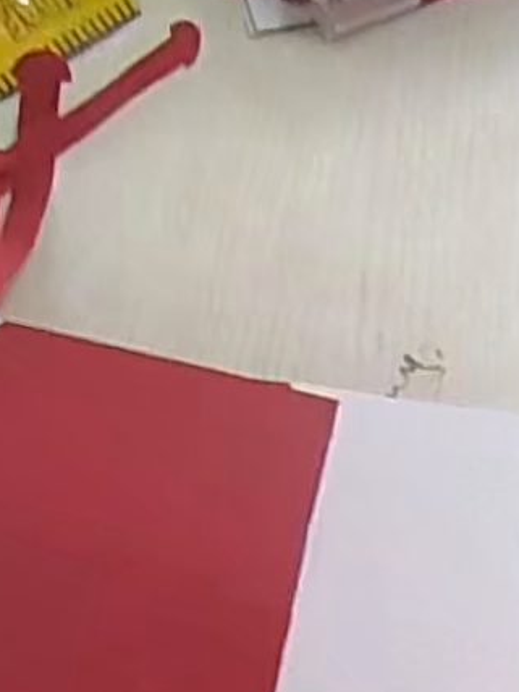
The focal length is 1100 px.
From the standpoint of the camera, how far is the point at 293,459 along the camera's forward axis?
12.78 inches

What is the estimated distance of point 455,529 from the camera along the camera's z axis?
0.33 m

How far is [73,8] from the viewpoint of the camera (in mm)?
441

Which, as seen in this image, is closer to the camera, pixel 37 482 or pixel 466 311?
pixel 37 482

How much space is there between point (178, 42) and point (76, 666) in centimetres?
23.6

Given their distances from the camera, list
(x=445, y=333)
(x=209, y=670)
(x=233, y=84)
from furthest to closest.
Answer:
(x=233, y=84), (x=445, y=333), (x=209, y=670)

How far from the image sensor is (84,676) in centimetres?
30.3

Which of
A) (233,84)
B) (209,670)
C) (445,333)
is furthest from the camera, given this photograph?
(233,84)

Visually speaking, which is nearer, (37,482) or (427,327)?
(37,482)

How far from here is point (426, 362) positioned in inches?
15.18

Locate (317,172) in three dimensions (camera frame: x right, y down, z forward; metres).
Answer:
(0.022, -0.066, 0.416)

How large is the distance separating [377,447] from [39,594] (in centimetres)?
10.5

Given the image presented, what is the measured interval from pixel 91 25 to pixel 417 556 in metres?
0.25

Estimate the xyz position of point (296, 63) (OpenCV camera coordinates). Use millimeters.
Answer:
(15, -113, 434)

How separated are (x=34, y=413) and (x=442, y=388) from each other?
0.14m

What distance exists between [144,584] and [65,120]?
19.0 centimetres

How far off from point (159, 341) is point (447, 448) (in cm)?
11.6

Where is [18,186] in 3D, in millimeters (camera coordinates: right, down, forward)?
(-89, -59, 410)

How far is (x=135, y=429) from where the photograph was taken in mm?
325

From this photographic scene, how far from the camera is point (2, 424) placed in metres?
0.33

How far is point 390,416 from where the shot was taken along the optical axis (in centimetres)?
33.5

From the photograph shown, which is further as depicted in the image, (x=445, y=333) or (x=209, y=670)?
(x=445, y=333)

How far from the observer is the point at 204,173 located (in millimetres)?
420
